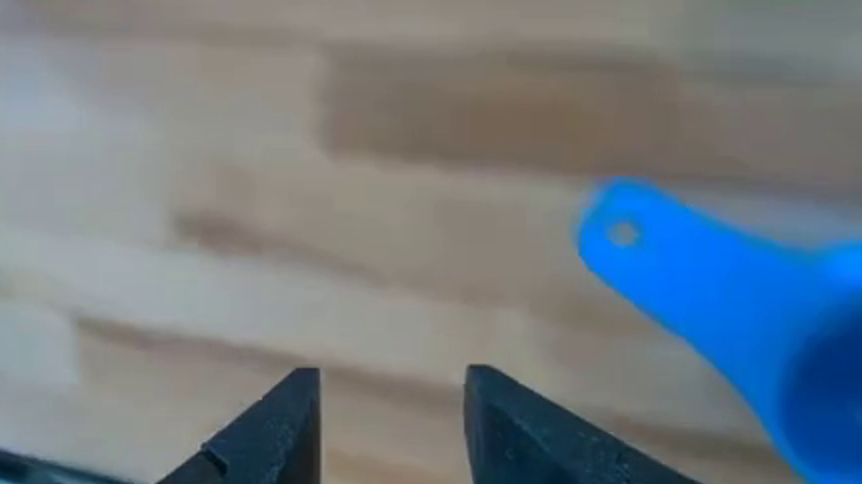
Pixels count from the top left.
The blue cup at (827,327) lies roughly 0.14 metres from the fingertips.
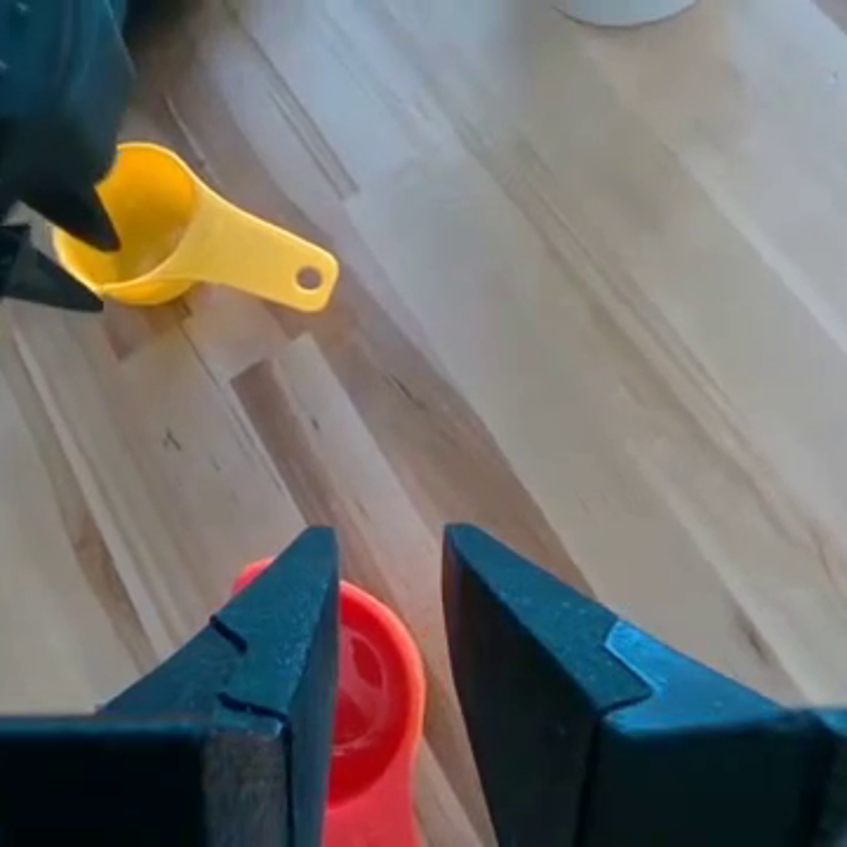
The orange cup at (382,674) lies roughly 0.18 metres from the fingertips.
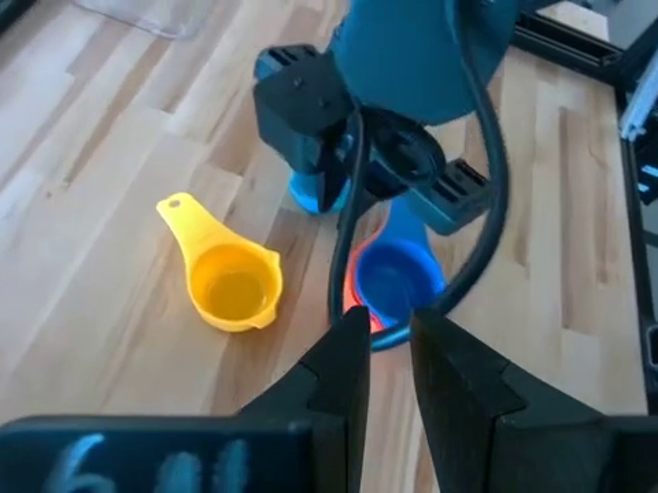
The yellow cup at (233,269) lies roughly 0.30 metres from the fingertips.
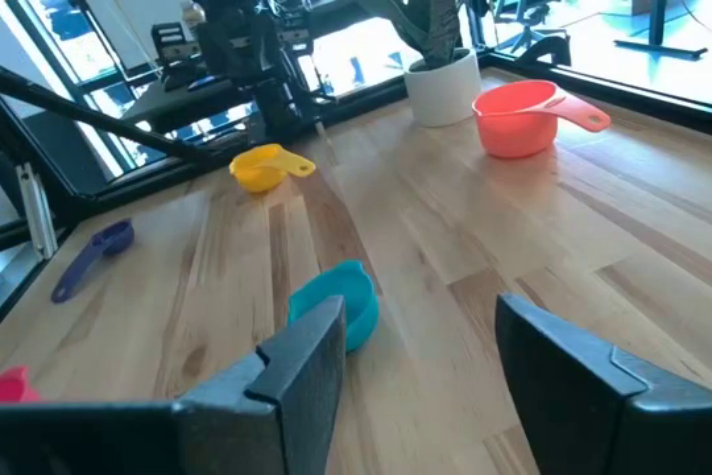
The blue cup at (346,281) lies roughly 0.20 metres from the fingertips.
